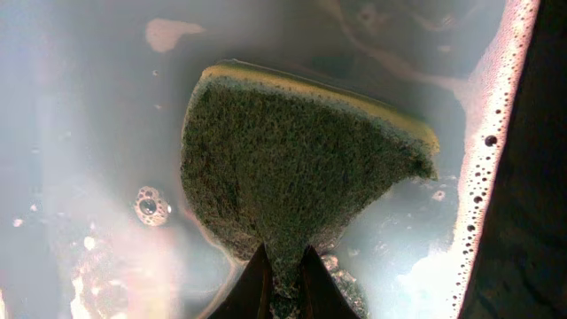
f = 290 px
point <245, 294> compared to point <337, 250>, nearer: point <245, 294>
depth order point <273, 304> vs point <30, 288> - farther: point <30, 288>
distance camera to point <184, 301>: 11 cm
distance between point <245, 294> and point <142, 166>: 6 cm
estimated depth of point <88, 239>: 10 cm
